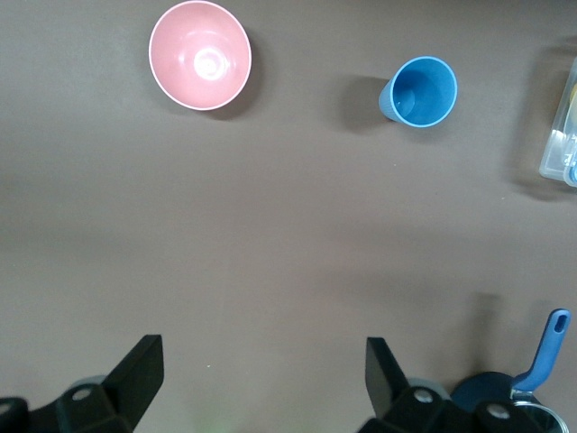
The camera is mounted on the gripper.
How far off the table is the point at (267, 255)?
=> 0.0 cm
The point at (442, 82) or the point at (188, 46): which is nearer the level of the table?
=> the point at (188, 46)
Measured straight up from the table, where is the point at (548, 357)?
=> 9.7 cm
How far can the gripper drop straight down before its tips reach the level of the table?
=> 40.6 cm
